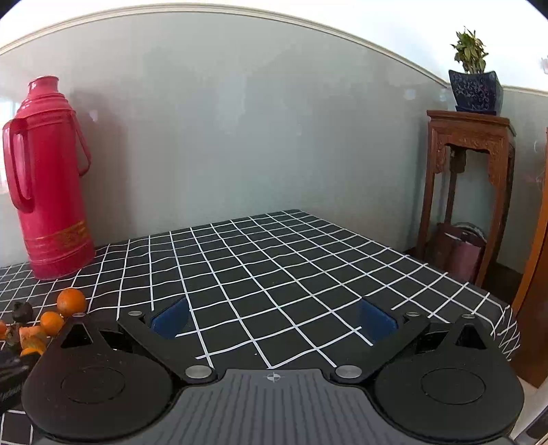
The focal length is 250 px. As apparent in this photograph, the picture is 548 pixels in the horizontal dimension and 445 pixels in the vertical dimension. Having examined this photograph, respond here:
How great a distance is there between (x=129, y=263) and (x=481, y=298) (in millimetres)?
530

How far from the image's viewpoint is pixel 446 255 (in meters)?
0.748

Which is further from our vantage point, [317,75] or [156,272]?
[317,75]

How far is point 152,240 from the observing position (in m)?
0.471

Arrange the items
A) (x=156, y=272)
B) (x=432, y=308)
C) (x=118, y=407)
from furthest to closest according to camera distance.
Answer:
1. (x=156, y=272)
2. (x=432, y=308)
3. (x=118, y=407)

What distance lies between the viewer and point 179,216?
0.541 m

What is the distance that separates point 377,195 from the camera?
2.648 feet

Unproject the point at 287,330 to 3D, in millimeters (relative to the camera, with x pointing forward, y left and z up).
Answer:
(243, -15, -93)

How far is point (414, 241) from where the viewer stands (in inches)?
39.05

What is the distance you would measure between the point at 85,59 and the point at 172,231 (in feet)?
1.482

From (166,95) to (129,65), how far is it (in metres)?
0.119

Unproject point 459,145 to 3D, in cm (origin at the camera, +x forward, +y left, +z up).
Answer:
(63.4, -61.0, 29.6)

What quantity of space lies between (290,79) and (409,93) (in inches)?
21.03

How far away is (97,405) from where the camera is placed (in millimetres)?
36

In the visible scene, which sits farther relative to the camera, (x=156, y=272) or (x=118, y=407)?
(x=156, y=272)

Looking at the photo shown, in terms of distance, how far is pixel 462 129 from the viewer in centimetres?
59.5

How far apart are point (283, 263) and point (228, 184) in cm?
27.6

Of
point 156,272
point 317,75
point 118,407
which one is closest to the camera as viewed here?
point 118,407

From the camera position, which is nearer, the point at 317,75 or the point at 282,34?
the point at 282,34

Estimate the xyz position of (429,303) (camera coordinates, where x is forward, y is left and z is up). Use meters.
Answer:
(0.256, -0.187, -0.080)

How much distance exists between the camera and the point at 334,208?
2.409ft

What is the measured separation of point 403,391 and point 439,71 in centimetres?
134.5

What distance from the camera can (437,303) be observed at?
0.254m
